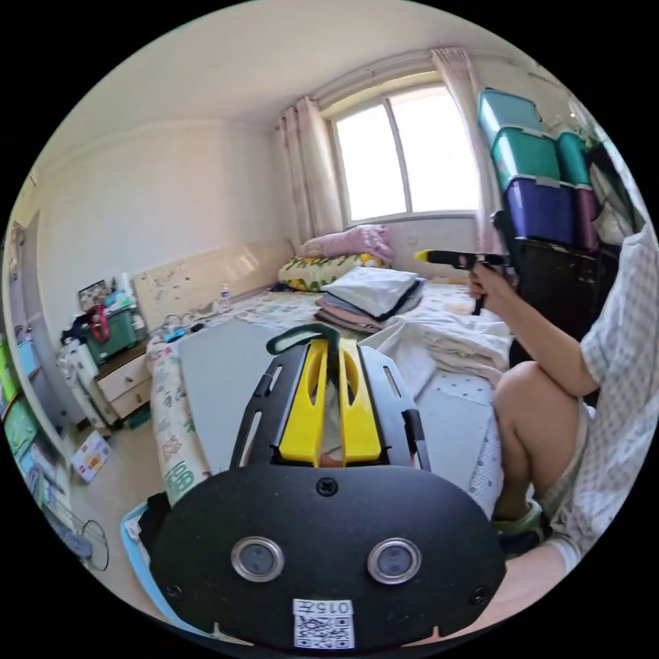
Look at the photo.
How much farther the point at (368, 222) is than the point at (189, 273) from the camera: one foot.
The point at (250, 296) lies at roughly six feet from the camera.
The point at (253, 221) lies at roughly seven feet from the camera.
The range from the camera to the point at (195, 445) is one foot.
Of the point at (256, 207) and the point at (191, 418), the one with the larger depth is the point at (256, 207).
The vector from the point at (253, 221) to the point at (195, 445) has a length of eight feet.
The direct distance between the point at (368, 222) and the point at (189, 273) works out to six feet.
